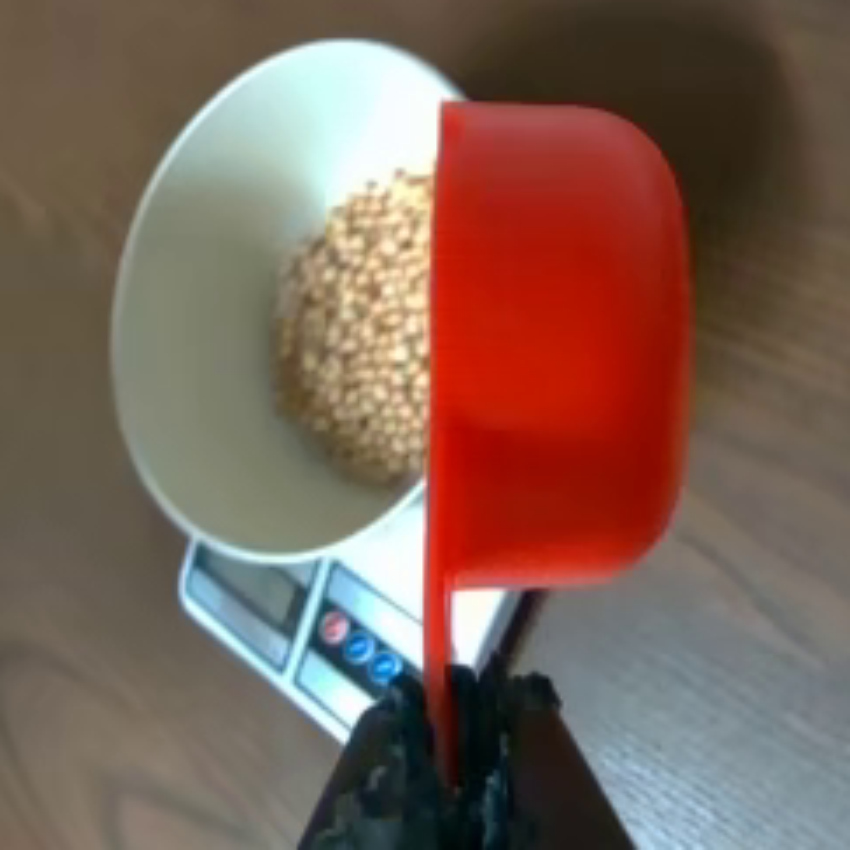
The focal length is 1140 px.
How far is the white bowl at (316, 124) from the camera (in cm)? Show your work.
Physical size ≈ 16.8 cm
Edge pixels: (249, 559), (302, 47)
Apparent size = √((302 - 249)² + (559 - 47)²) = 515 px
Distance from the camera = focal length × physical size / apparent size = 1140 × 16.8 / 515 = 37.2 cm
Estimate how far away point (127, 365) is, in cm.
40.5
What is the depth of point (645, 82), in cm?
41.3
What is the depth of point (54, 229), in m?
0.613
